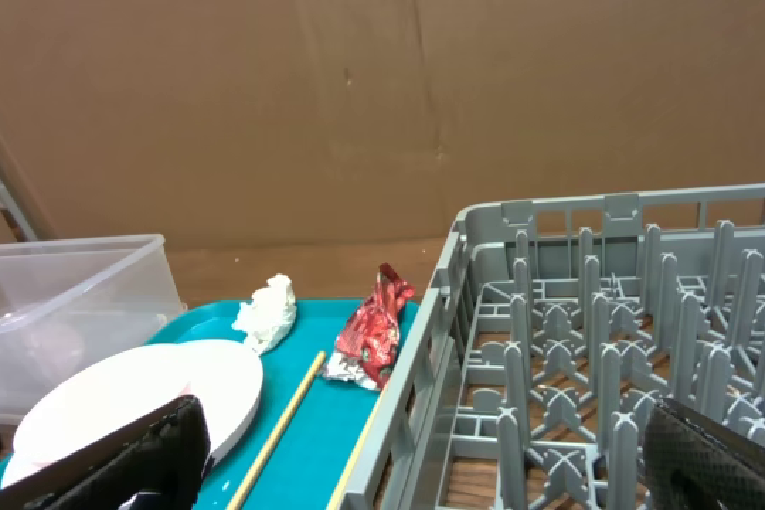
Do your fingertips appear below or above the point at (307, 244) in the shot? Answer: below
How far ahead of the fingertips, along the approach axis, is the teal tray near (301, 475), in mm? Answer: 151
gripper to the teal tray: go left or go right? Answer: left
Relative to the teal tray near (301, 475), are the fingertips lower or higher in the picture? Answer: higher
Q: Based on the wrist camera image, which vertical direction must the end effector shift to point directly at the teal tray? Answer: down
